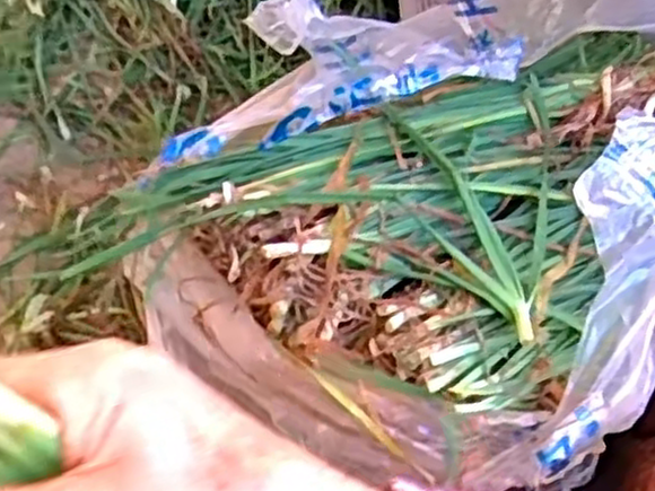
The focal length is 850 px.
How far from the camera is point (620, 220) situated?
0.51 meters

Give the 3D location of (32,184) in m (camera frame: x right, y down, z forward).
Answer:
(-0.417, -0.090, 1.301)

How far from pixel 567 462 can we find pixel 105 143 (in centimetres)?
105.2

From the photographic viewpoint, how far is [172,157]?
2.207ft

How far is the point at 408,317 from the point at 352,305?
4.1 centimetres

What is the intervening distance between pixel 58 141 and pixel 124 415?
3.951ft

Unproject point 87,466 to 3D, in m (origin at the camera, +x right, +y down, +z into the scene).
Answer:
(-0.060, 0.056, 0.233)

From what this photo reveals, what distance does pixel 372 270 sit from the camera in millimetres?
541

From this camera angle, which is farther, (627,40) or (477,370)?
(627,40)

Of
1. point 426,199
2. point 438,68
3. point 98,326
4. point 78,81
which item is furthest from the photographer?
point 78,81

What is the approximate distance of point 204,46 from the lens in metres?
1.43

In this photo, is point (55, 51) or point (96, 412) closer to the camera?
point (96, 412)

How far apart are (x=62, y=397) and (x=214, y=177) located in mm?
426

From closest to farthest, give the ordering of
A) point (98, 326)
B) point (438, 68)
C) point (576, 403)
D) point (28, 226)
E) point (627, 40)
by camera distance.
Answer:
1. point (576, 403)
2. point (438, 68)
3. point (627, 40)
4. point (98, 326)
5. point (28, 226)

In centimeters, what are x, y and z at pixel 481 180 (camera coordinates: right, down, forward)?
(11.5, -4.9, 62.4)

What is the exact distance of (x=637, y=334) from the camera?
1.638 feet

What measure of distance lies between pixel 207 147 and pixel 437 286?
0.24 metres

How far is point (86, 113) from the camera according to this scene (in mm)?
1382

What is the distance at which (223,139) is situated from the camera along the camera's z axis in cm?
68.3

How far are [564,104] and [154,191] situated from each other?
32.1cm

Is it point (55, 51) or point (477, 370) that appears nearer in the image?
point (477, 370)

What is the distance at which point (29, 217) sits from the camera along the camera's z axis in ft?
4.11

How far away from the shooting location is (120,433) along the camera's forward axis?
23.3cm
